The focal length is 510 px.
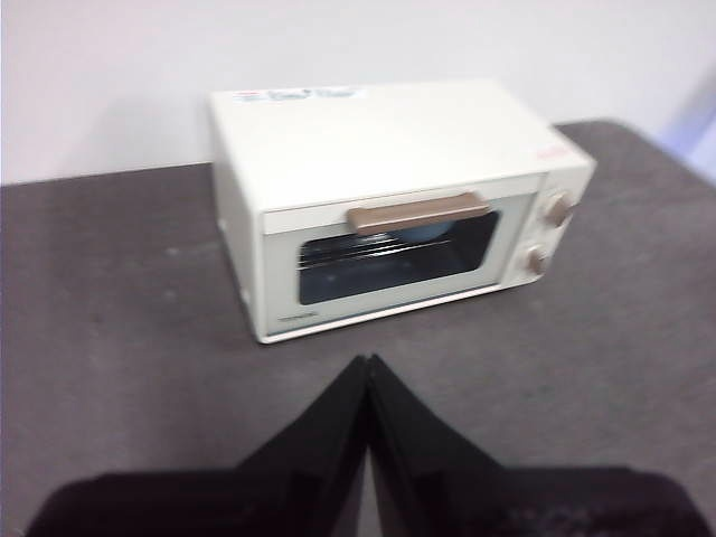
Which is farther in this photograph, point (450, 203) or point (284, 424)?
point (284, 424)

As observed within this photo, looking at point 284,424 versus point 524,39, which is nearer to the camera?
point 284,424

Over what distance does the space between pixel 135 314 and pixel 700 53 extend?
117.5 centimetres

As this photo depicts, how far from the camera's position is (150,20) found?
0.609 meters

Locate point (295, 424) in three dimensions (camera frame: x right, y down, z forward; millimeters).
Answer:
(-13, 29, 94)

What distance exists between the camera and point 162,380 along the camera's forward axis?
1.660 ft

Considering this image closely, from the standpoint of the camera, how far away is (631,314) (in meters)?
0.666

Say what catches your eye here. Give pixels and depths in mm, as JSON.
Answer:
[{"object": "oven", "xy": [392, 201], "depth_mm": 448}]

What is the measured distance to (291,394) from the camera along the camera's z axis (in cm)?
51.4

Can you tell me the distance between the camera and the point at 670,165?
973mm

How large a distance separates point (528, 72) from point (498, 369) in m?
0.583

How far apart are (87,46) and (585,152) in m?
0.826

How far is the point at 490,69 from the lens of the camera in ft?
2.829

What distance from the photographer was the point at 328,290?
0.511 metres

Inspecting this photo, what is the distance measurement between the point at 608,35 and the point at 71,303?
0.952 meters

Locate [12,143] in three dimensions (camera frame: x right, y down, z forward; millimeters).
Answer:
(-447, -159, 644)

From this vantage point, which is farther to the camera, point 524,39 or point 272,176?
point 524,39

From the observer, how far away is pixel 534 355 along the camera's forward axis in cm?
59.5
